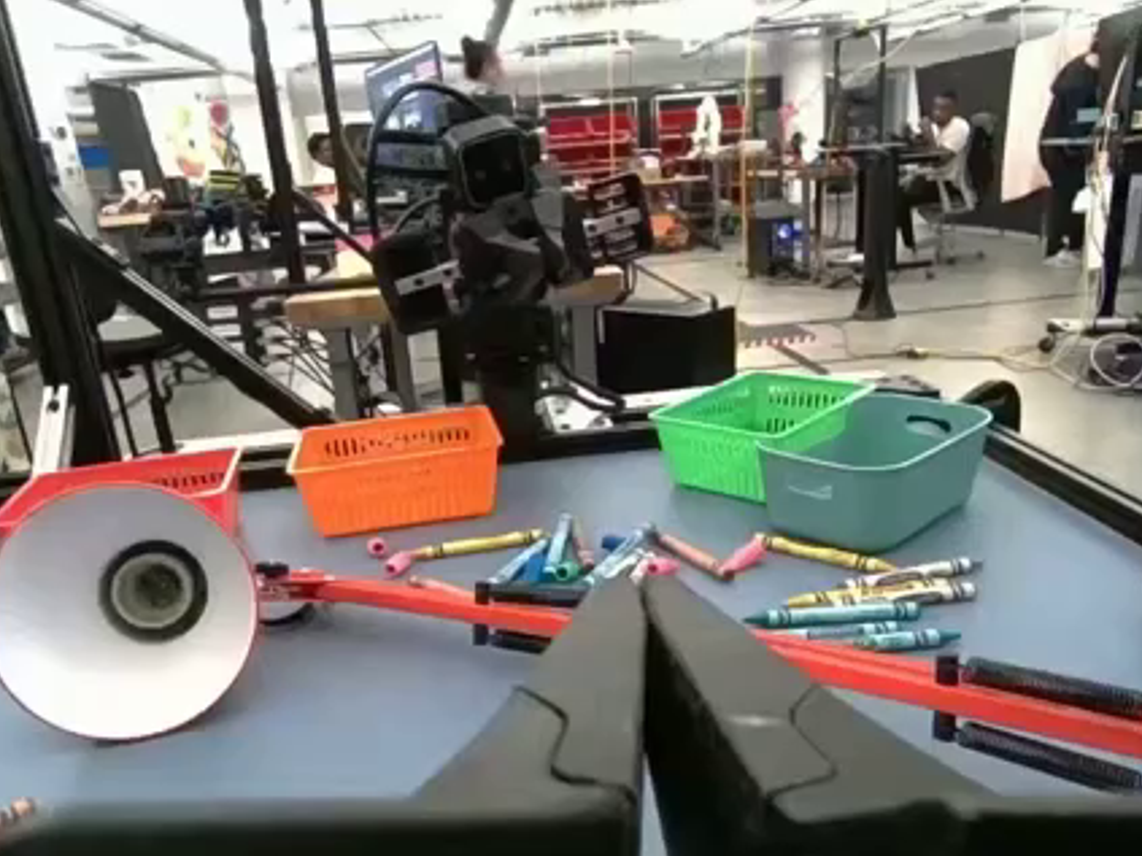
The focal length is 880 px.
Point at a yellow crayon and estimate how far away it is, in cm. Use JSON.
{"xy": [811, 552], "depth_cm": 52.8}
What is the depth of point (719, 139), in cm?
481.5
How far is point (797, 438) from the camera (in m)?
0.608
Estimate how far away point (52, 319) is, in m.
0.690
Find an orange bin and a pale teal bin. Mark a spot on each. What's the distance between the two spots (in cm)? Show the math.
Orange bin: at (398, 471), depth ≈ 62.2 cm
Pale teal bin: at (870, 484), depth ≈ 50.5 cm
Difference in the image plane ≈ 29.2 cm
Depth difference = 62.2 - 50.5 = 11.7 cm
Total distance = sqrt(difference in the image plane^2 + depth difference^2) = sqrt(29.2^2 + 11.7^2) = 31.5 cm
